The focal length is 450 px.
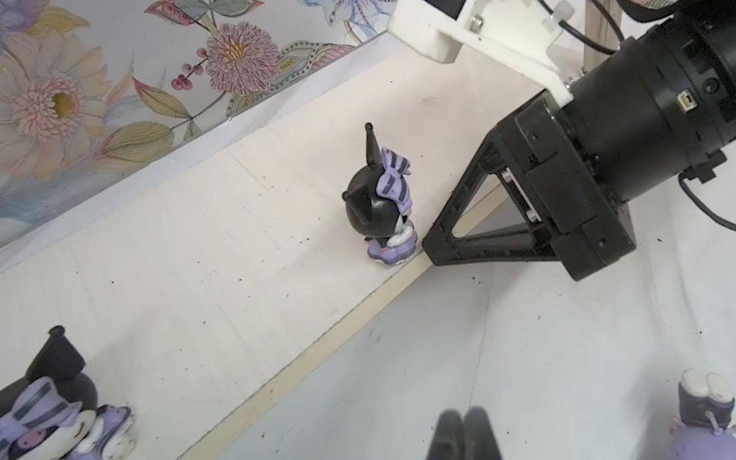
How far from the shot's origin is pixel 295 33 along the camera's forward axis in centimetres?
61.0

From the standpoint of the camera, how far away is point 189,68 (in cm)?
55.8

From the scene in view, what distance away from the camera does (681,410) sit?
200 mm

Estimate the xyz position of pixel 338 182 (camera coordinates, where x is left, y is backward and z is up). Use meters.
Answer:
(0.017, -0.320, 0.032)

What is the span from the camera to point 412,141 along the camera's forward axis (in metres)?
0.330

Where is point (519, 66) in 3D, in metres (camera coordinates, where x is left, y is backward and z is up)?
(-0.065, -0.181, 0.066)

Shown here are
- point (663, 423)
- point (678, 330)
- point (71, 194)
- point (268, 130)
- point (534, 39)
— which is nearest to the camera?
point (534, 39)

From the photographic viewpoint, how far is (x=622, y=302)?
27.2cm

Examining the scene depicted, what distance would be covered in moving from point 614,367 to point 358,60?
461 millimetres

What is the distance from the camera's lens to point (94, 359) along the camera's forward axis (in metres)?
0.275

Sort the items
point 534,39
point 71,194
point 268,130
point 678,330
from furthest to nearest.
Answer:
point 71,194 > point 268,130 > point 678,330 > point 534,39

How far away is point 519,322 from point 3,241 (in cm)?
51.1

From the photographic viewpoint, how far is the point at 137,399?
25.1cm

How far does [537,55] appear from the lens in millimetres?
185

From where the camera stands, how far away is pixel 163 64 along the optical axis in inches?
21.32

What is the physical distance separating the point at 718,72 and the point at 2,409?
28.6 centimetres

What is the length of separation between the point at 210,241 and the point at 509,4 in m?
0.225

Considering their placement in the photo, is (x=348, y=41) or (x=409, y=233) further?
(x=348, y=41)

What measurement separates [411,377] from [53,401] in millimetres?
165

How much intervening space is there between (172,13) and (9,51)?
139 millimetres

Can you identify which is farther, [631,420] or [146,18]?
[146,18]

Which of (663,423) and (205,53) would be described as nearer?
(663,423)

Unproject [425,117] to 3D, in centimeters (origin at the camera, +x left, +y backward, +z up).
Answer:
(-4.7, -34.5, 8.2)
